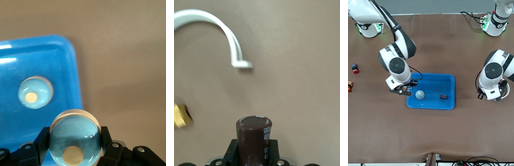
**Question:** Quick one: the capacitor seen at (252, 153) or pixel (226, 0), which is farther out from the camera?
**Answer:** The more distant is pixel (226, 0).

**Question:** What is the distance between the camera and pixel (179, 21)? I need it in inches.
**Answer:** 12.0 in from the camera.

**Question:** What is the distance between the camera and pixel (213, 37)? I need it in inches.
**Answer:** 12.0 in, roughly.

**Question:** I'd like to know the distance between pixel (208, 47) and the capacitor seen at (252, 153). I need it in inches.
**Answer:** That's roughly 8.7 in.

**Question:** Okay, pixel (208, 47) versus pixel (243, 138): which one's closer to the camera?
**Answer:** The nearer one is pixel (243, 138).

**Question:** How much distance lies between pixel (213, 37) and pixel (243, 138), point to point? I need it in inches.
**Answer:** Best guess: 8.6 in.

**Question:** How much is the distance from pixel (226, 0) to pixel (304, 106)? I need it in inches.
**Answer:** Looks like 8.6 in.

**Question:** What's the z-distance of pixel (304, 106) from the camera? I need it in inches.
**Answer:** It's about 10.8 in away.

